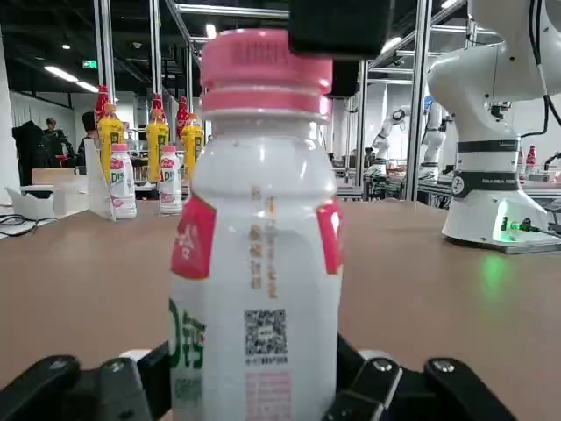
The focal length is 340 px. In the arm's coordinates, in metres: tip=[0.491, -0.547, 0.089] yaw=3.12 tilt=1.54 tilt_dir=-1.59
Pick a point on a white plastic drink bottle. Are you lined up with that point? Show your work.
White plastic drink bottle: at (256, 259)
Where the gripper would land, going straight down: below the image
Error right in the image ≈ 0.002 m
Error up in the image ≈ -0.055 m, after correcting for the viewing angle (in raw pixels, the point is above the landing spot)
Image right, in the arm's axes = (cos(yaw), sin(yaw)) = (cos(3.12), sin(3.12)) = (-1.000, 0.022)
Image up, in the arm's axes = (-sin(yaw), cos(yaw)) = (-0.022, -1.000)
Move = error right × image right + error up × image up = 0.002 × (-1.000, 0.022) + (-0.055) × (-0.022, -1.000) = (-0.001, 0.055) m
Target = tip + move = (0.491, -0.547) + (-0.001, 0.055) = (0.490, -0.492) m
Distance to move = √((-0.001)² + 0.055²) = 0.055 m
Lined up (within 0.02 m)? 0.055 ≥ 0.02, so no
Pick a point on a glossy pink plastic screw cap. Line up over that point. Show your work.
Glossy pink plastic screw cap: at (250, 69)
Where the gripper would land, going straight down: below the image
Error right in the image ≈ 0.000 m
Error up in the image ≈ -0.045 m, after correcting for the viewing angle (in raw pixels, the point is above the landing spot)
Image right, in the arm's axes = (cos(yaw), sin(yaw)) = (cos(3.12), sin(3.12)) = (-1.000, 0.022)
Image up, in the arm's axes = (-sin(yaw), cos(yaw)) = (-0.022, -1.000)
Move = error right × image right + error up × image up = 0.000 × (-1.000, 0.022) + (-0.045) × (-0.022, -1.000) = (0.001, 0.045) m
Target = tip + move = (0.491, -0.547) + (0.001, 0.045) = (0.492, -0.502) m
Distance to move = √(0.001² + 0.045²) = 0.045 m
Already lined up (within 0.02 m)? 0.045 ≥ 0.02, so no
